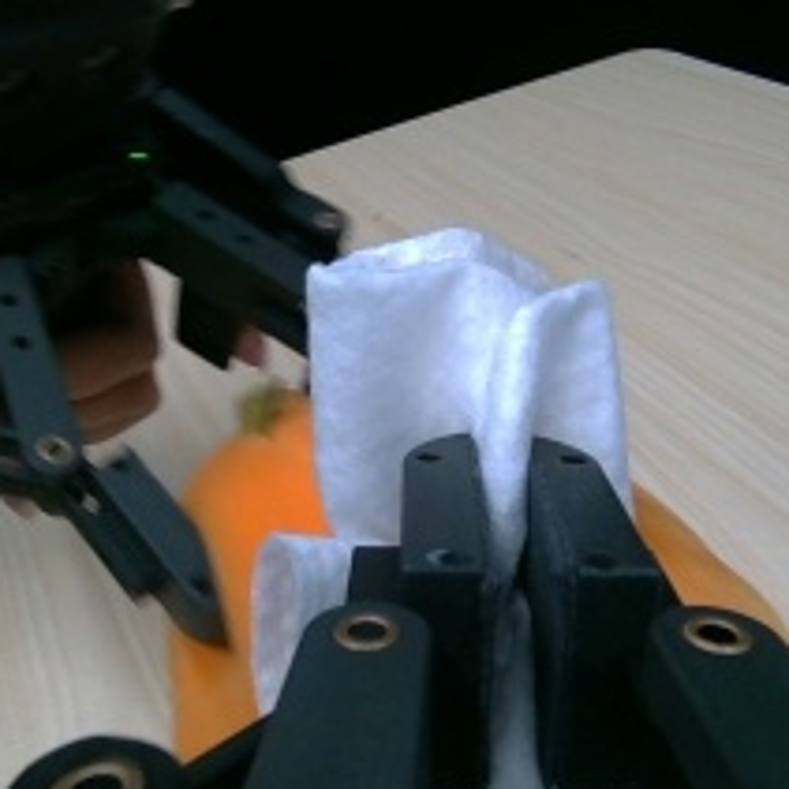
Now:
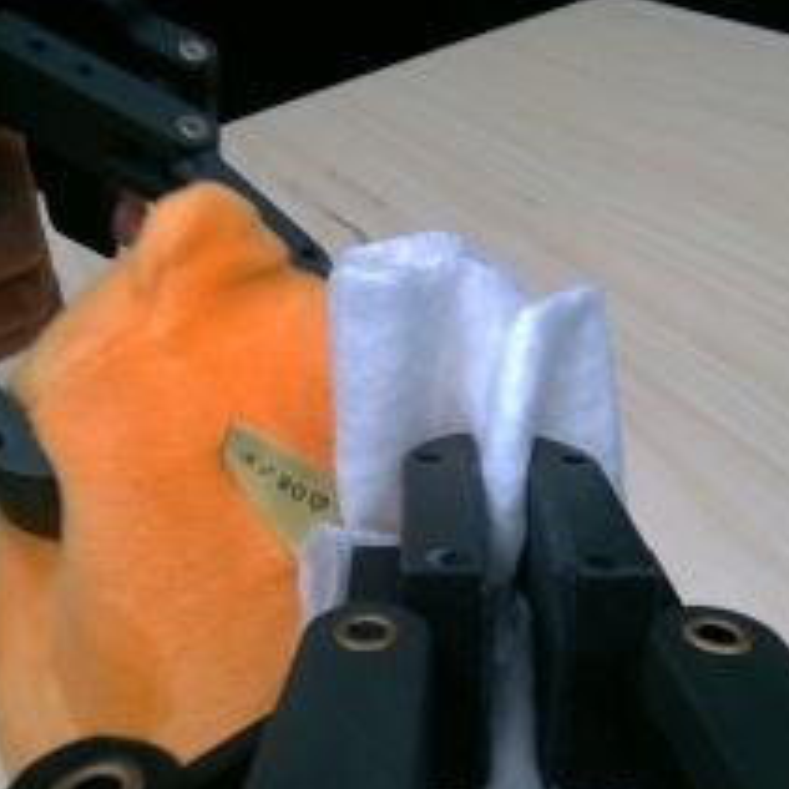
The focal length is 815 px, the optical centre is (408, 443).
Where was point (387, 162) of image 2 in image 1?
[430, 209]
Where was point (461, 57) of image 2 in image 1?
[504, 107]
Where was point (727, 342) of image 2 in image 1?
[761, 405]
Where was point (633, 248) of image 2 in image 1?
[671, 307]
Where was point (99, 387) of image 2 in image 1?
moved
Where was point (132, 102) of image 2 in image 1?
moved
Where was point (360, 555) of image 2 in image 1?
on the gripper
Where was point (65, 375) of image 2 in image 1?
moved
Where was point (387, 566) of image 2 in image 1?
on the gripper
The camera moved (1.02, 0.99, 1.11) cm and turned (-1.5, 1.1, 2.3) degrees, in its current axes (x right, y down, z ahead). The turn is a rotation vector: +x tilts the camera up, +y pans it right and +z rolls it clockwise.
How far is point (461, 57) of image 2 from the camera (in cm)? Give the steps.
Same point in image 1: (504, 107)
Lens distortion: small
Corrected for the turn = (504, 107) rotated by (1.5, -1.1, -2.3) degrees = (475, 79)
Shift in y = 79 - 57 = 22 px
Pixels from centre = 79 - 443 = -364 px
Depth = (focal length × move down - pixels from centre × move ahead) / shift = (815 × 0.99 - (-364) × 1.11) / 22 = (806.85 - (-404.04)) / 22 = 1210.89 / 22 = 55.0 cm
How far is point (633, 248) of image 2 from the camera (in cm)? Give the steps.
Same point in image 1: (671, 307)
Lens distortion: small
Corrected for the turn = (671, 307) rotated by (1.5, -1.1, -2.3) degrees = (649, 276)
Shift in y = 276 - 248 = 28 px
Pixels from centre = 276 - 443 = -167 px
Depth = (focal length × move down - pixels from centre × move ahead) / shift = (815 × 0.99 - (-167) × 1.11) / 28 = (806.85 - (-185.37)) / 28 = 992.22 / 28 = 35.4 cm
